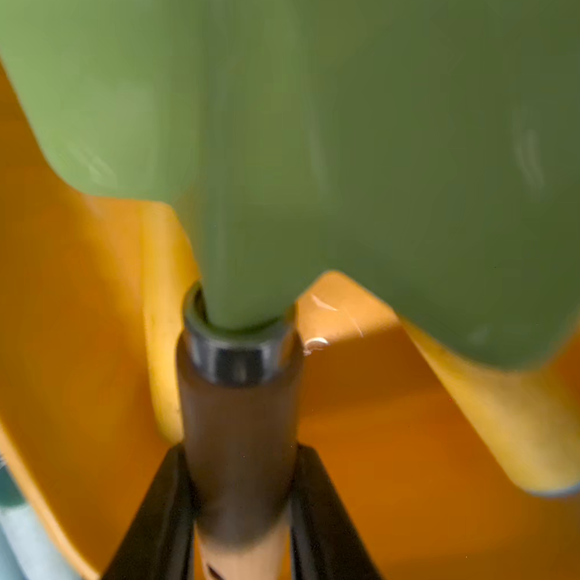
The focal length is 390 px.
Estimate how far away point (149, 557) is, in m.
0.061
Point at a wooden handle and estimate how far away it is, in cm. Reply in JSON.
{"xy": [545, 442], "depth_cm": 9.7}
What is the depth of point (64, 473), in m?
0.117
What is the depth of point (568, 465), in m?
0.096
